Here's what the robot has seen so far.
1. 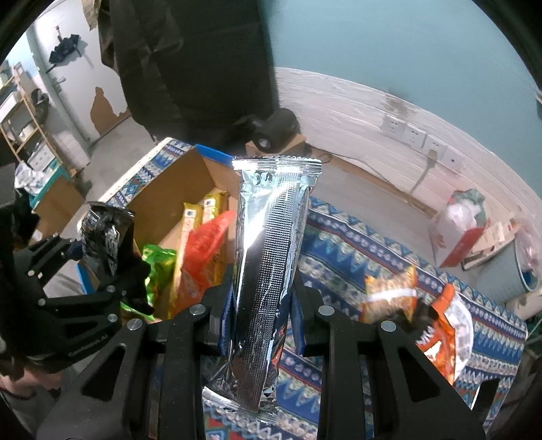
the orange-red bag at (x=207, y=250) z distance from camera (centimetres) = 24.0
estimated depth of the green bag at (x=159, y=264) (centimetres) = 29.8
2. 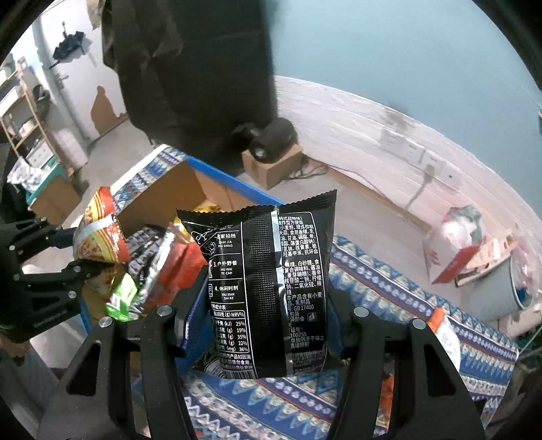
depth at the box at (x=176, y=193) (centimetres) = 36.4
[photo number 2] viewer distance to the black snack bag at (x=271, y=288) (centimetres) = 9.0
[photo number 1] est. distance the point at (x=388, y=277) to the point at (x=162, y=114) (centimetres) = 80.9
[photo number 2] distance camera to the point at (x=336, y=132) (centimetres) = 77.1
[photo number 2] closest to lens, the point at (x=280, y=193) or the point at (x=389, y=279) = point at (x=389, y=279)
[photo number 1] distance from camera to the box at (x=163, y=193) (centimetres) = 33.8
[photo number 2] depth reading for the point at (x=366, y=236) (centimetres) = 74.8
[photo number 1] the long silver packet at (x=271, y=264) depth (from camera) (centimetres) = 9.0
